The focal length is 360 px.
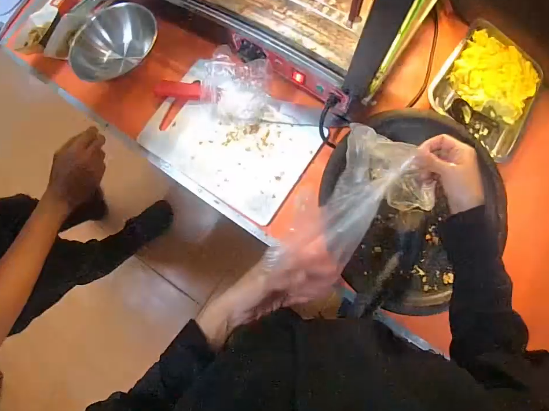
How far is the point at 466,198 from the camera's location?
0.364 meters

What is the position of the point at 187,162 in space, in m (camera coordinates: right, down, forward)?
(-0.155, -0.077, 0.623)

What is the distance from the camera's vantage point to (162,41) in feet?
2.182

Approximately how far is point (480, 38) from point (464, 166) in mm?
476

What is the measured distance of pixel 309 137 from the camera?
62.9cm

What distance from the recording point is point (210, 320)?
421 mm

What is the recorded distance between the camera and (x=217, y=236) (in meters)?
1.369

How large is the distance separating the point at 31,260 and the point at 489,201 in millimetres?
776

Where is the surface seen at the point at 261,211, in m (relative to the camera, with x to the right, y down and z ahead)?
(-0.022, 0.011, 0.609)

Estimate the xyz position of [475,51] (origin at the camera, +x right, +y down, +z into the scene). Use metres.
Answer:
(0.420, -0.329, 0.614)

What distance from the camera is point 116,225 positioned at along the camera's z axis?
144.0cm

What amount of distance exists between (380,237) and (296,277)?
215mm

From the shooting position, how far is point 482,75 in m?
0.611

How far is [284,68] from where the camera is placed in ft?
1.908

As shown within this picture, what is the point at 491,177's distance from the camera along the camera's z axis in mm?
558
